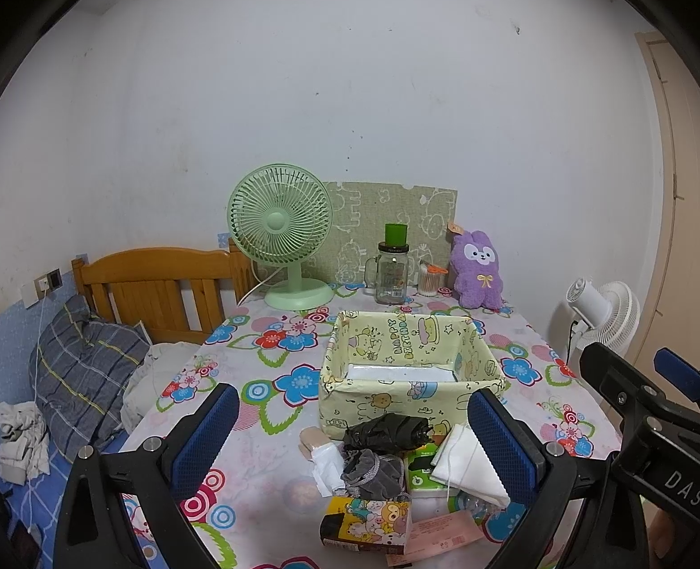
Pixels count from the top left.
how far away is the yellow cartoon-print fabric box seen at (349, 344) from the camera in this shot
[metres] Roughly 0.399 metres
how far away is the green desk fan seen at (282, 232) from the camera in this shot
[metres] Roughly 0.515 metres
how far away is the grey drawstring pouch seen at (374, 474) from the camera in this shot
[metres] Roughly 0.201 metres
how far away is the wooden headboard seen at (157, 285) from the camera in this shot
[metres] Roughly 0.775 metres
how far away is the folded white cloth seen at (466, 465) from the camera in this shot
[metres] Roughly 0.198 metres
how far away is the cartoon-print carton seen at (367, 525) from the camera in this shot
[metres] Roughly 0.162 metres
